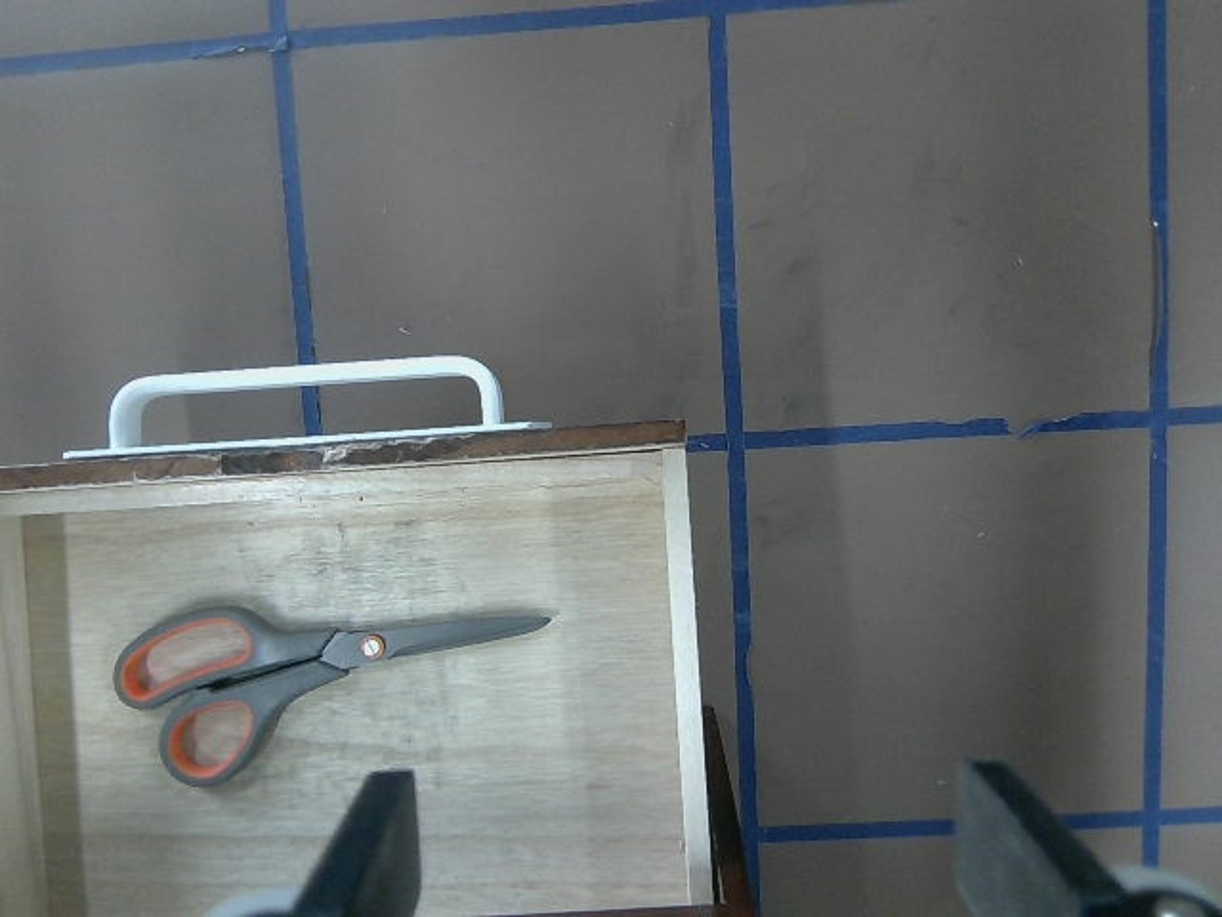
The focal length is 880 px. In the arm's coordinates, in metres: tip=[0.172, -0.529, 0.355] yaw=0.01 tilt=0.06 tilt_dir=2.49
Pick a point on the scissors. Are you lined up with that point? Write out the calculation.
Scissors: pixel (239, 669)
Going straight down, the gripper lands at: (669, 573)
Gap right in the picture ≈ -0.193 m
Gap up in the picture ≈ -0.046 m
Picture right, in the arm's axes = (cos(yaw), sin(yaw)) = (cos(0.01), sin(0.01)) = (1.000, 0.010)
Picture up, in the arm's axes = (-sin(yaw), cos(yaw)) = (-0.010, 1.000)
Move = gap right × picture right + gap up × picture up = -0.193 × (1.000, 0.010) + (-0.046) × (-0.010, 1.000) = (-0.193, -0.048) m
New position = tip + move = (0.172, -0.529) + (-0.193, -0.048) = (-0.021, -0.577) m
Distance to move = √((-0.193)² + (-0.048)²) = 0.199 m
Lined up (within 0.02 m)? 0.199 ≥ 0.02, so no
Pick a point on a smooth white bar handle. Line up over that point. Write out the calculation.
Smooth white bar handle: pixel (128, 402)
Going straight down, the gripper lands at: (669, 573)
Gap right in the picture ≈ -0.231 m
Gap up in the picture ≈ 0.074 m
Picture right, in the arm's axes = (cos(yaw), sin(yaw)) = (cos(0.01), sin(0.01)) = (1.000, 0.010)
Picture up, in the arm's axes = (-sin(yaw), cos(yaw)) = (-0.010, 1.000)
Move = gap right × picture right + gap up × picture up = -0.231 × (1.000, 0.010) + 0.074 × (-0.010, 1.000) = (-0.232, 0.072) m
New position = tip + move = (0.172, -0.529) + (-0.232, 0.072) = (-0.060, -0.457) m
Distance to move = √((-0.232)² + 0.072²) = 0.243 m
Already lined up (within 0.02 m)? 0.243 ≥ 0.02, so no
